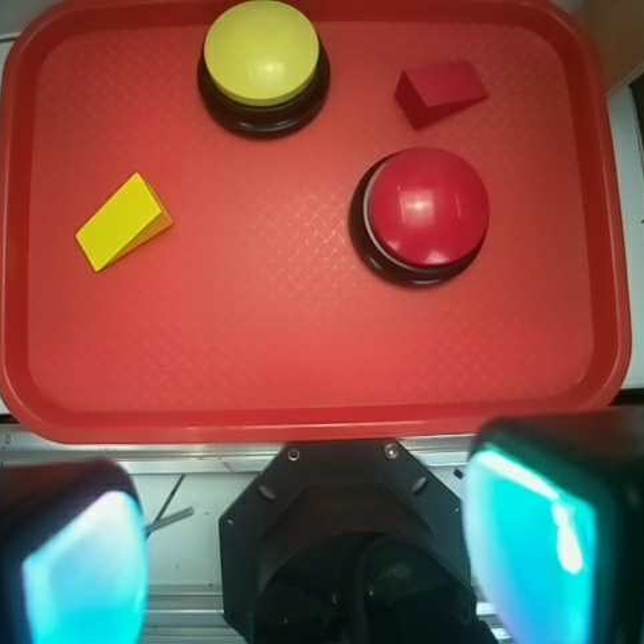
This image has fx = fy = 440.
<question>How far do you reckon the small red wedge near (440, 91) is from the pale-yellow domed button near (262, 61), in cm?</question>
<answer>Approximately 11.5 cm.</answer>
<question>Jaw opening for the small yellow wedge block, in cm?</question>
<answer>Approximately 3.3 cm.</answer>
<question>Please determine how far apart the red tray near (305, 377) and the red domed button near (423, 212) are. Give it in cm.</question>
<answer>Approximately 12.4 cm.</answer>
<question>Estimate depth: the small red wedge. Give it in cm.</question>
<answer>Approximately 28.0 cm.</answer>
